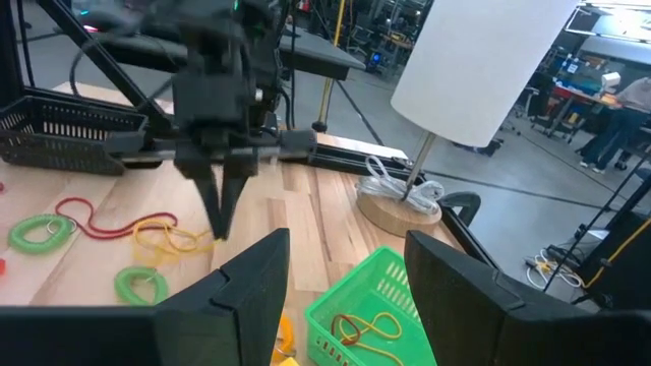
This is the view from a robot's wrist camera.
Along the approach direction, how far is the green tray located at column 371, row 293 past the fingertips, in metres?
0.222
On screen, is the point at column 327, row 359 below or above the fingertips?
below
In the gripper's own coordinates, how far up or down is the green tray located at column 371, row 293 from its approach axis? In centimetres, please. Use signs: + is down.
19.9
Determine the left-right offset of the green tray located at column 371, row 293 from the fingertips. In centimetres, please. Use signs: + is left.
-4.5
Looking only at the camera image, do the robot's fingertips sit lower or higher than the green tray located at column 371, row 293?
higher
